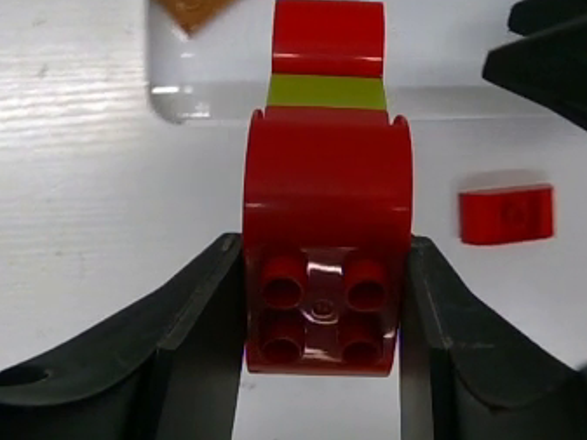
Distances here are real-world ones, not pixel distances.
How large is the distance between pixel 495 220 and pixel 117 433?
367 mm

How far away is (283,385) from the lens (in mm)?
420

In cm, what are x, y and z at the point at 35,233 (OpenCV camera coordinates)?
(-13.9, 0.7, 38.2)

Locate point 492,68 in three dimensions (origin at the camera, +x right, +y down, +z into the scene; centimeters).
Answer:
(7.7, -5.8, 25.6)

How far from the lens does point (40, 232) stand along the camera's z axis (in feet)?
1.25

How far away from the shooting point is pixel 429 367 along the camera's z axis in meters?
0.08

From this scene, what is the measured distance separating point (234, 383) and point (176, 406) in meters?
0.04

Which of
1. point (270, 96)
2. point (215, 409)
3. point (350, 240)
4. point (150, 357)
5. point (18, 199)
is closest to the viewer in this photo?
point (150, 357)

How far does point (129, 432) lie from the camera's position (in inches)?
2.82

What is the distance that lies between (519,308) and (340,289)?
336mm

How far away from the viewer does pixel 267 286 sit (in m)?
0.14

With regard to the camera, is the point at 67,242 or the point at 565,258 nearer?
the point at 67,242

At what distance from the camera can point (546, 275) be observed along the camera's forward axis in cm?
44.1

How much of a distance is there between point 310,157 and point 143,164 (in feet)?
0.88

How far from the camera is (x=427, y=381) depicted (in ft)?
0.26

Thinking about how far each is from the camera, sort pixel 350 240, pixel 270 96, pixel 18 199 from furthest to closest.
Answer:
pixel 18 199
pixel 270 96
pixel 350 240

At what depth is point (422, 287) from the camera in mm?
109

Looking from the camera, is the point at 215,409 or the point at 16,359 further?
the point at 16,359

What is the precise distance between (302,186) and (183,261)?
10.92 inches

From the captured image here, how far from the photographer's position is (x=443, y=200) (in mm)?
420

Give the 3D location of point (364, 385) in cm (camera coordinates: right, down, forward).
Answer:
(4.5, 10.2, 42.9)

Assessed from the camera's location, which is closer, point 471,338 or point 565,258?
point 471,338
